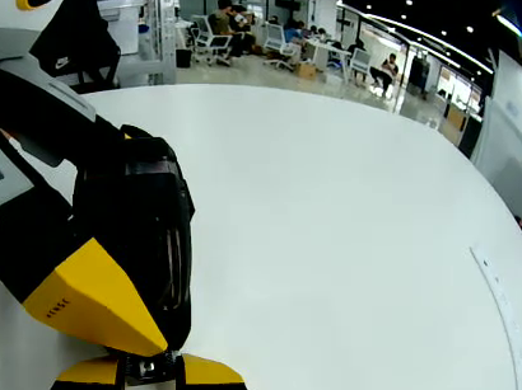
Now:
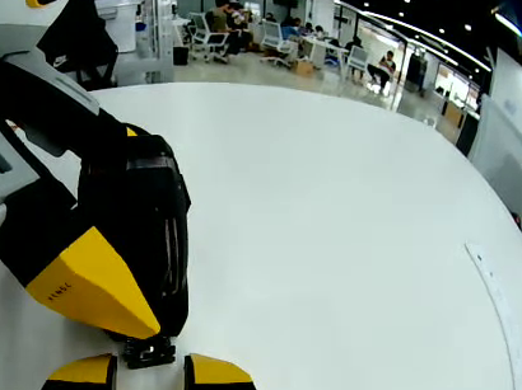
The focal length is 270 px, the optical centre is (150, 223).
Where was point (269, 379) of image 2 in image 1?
[271, 389]
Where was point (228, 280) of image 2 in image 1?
[230, 286]
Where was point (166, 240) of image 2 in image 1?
[168, 252]
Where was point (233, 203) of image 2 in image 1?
[236, 207]
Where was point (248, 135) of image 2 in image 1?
[251, 137]
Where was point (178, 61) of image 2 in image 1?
[181, 63]
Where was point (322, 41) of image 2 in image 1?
[325, 43]
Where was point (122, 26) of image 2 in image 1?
[125, 27]
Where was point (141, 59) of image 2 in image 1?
[144, 60]
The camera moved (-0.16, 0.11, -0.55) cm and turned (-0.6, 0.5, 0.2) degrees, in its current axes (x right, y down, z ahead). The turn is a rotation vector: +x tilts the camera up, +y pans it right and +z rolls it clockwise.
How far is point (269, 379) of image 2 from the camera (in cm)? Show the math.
In image 1: (271, 389)
Lens distortion: too large to triangulate
Depth ≈ 11.7 cm
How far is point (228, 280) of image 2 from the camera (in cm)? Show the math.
In image 1: (230, 286)
Lens distortion: small
With the camera's turn undone = (230, 286) rotated by (0.6, -0.5, -0.2) degrees = (227, 283)
Disparity in y = 283 − 280 = 3 px, too small to triangulate
Depth ≈ 16.4 cm
